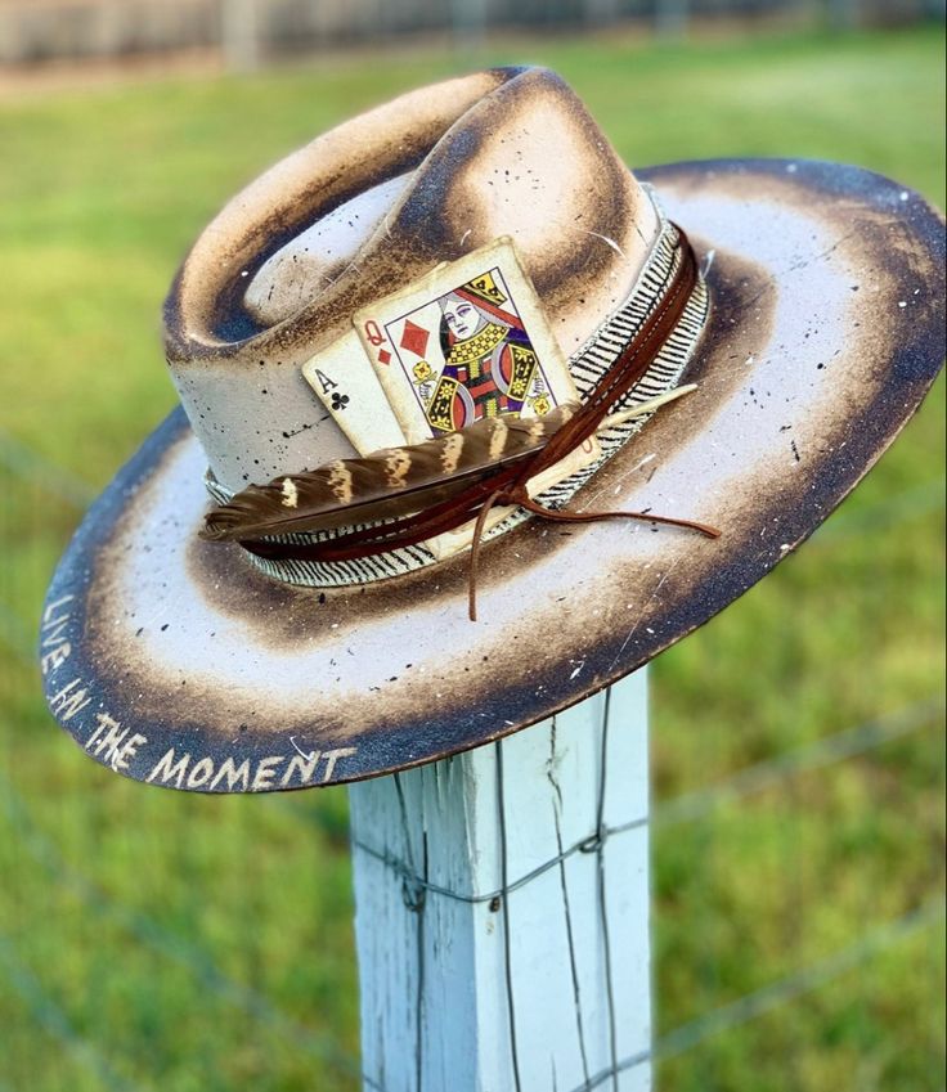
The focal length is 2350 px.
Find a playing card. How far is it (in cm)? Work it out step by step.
Pixel: (466, 346)
Opposite edges: (368, 354), (553, 338)
Size in the image = √((553 − 368)² + (354 − 338)²) = 186 px
Real size ≈ 6.5 cm
Depth = focal length × real size / size in the image = 2350 × 6.5 / 186 = 82.1 cm
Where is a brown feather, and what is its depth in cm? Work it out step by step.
Pixel: (384, 480)
Opposite edges: (201, 534), (574, 413)
Size in the image = √((574 − 201)² + (534 − 413)²) = 392 px
Real size ≈ 13.7 cm
Depth = focal length × real size / size in the image = 2350 × 13.7 / 392 = 82.1 cm
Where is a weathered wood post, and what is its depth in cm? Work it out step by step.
Pixel: (511, 908)
Opposite edges: (457, 1090), (573, 708)
Size in the image = √((573 − 457)² + (1090 − 708)²) = 399 px
Real size ≈ 15.1 cm
Depth = focal length × real size / size in the image = 2350 × 15.1 / 399 = 88.9 cm
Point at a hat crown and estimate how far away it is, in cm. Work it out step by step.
Pixel: (393, 242)
Opposite edges: (173, 373), (601, 134)
Size in the image = √((601 − 173)² + (373 − 134)²) = 490 px
Real size ≈ 17.8 cm
Depth = focal length × real size / size in the image = 2350 × 17.8 / 490 = 85.4 cm
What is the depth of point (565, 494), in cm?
84.6
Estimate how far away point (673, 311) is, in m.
0.88
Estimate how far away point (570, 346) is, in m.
0.84
